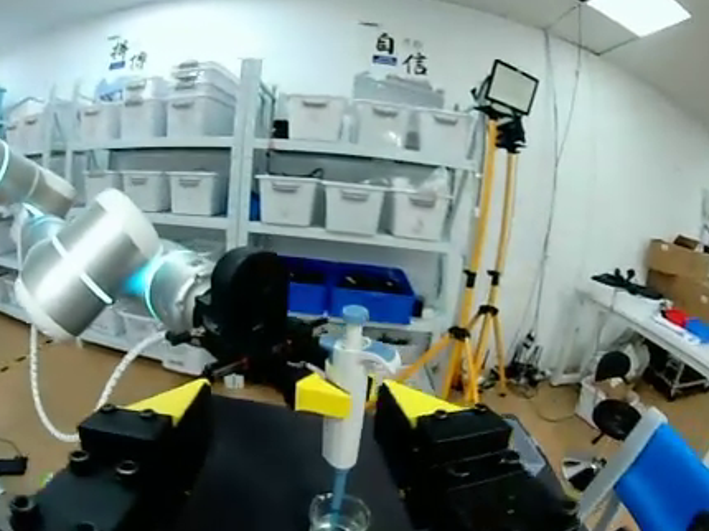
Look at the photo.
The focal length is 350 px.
Seen from the camera, the spot at (582, 294) lies at a depth of 2.0 metres.
The spot at (576, 193) appears at a camera distance of 2.2 metres.
Looking through the camera, the spot at (94, 0) is about 1.5 metres away.
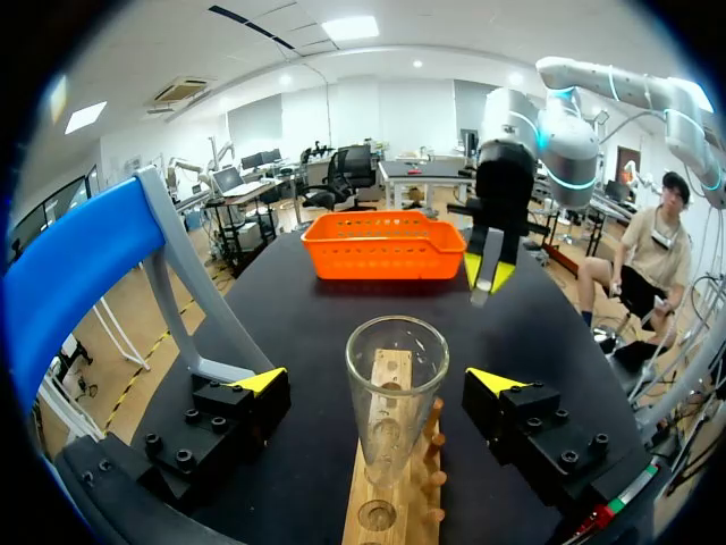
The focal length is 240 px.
Seen from the camera, the spot at (272, 461) lies at a depth of 0.2 metres.
The spot at (290, 267) appears at a camera distance of 0.5 metres.
Looking through the camera, the spot at (216, 115) is about 3.7 metres away.
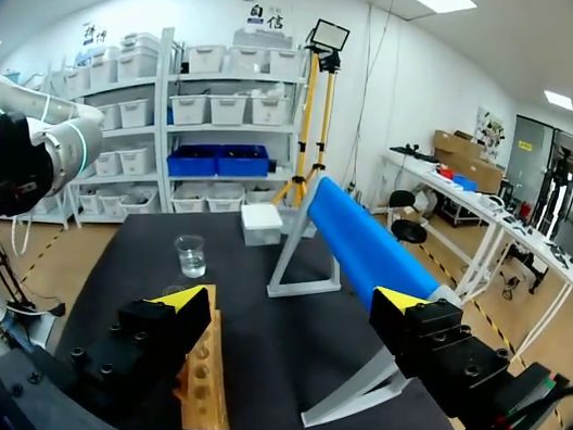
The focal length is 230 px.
Seen from the camera, the spot at (381, 283) lies at a depth of 0.2 metres.
The spot at (419, 65) appears at a camera distance of 2.2 metres.
Looking through the camera, the spot at (309, 402) is about 0.3 metres away.
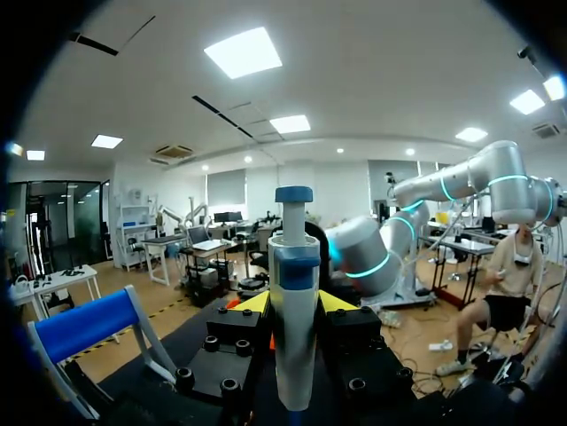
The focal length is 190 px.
Seen from the camera, the spot at (180, 272) lies at a depth of 2.8 metres.
The spot at (191, 160) appears at a camera distance of 4.1 metres.
Looking through the camera, the spot at (344, 186) is about 5.0 metres away.
